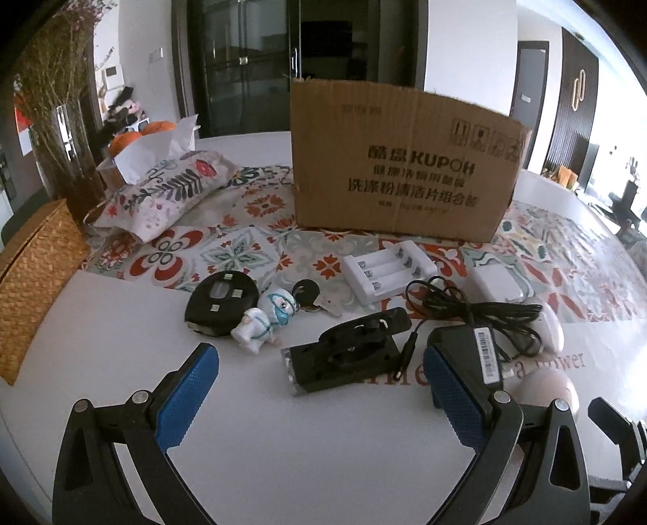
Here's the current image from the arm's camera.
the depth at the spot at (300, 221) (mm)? 249 mm.
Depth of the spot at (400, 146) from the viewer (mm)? 176 mm.
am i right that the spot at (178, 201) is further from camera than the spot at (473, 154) Yes.
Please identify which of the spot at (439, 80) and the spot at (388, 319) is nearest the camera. The spot at (388, 319).
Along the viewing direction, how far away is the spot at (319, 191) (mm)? 217 mm.
